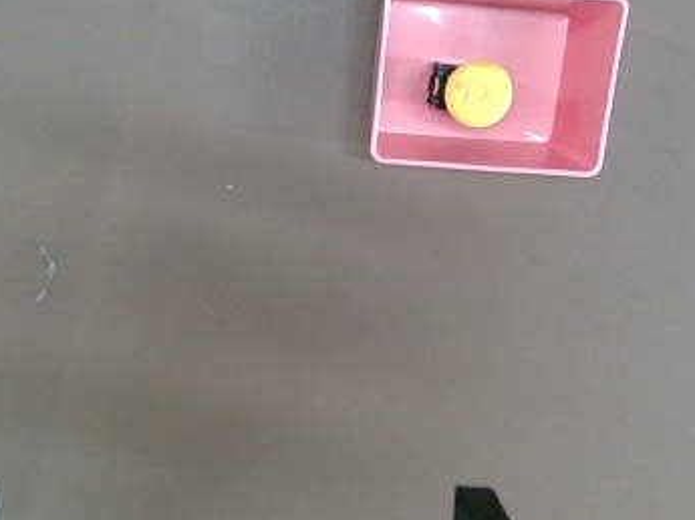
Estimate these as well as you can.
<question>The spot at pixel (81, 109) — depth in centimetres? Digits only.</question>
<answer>51.5</answer>
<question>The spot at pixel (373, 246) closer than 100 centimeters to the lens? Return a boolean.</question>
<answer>True</answer>
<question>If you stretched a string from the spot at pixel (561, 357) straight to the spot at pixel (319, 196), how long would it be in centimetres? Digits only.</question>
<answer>22.3</answer>
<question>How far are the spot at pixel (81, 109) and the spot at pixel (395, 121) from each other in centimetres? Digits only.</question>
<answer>21.6</answer>
